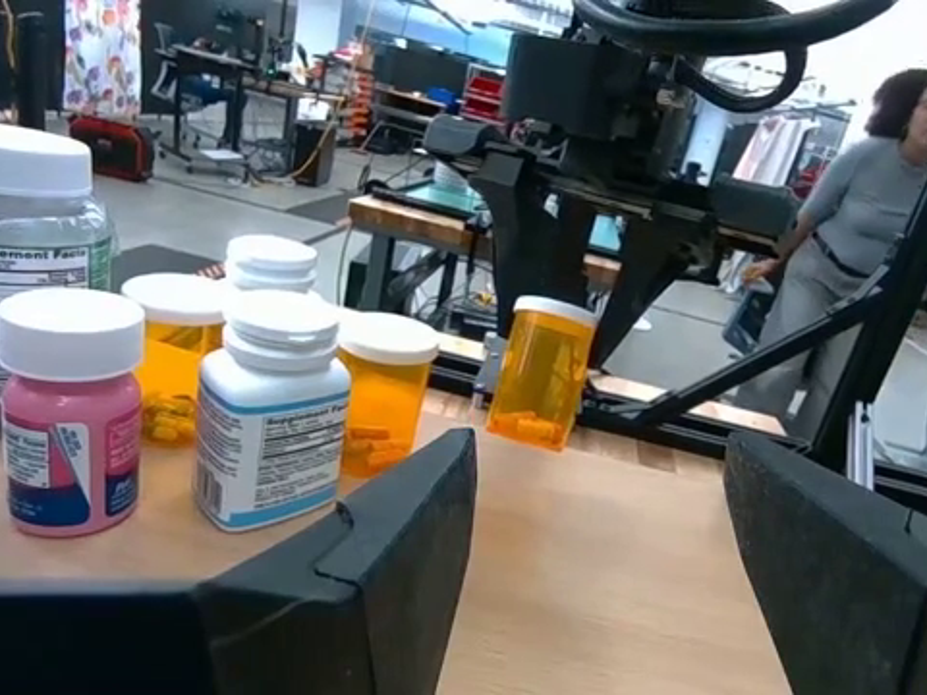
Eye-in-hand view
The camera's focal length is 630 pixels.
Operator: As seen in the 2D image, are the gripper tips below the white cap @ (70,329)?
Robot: Yes.
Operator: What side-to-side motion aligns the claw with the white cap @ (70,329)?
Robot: 16.0 cm left.
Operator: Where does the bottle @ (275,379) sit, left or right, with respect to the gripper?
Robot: Left.
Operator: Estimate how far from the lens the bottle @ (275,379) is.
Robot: 22.2 cm.
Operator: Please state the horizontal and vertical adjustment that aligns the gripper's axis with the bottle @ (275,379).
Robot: 11.1 cm left, 3.0 cm down.
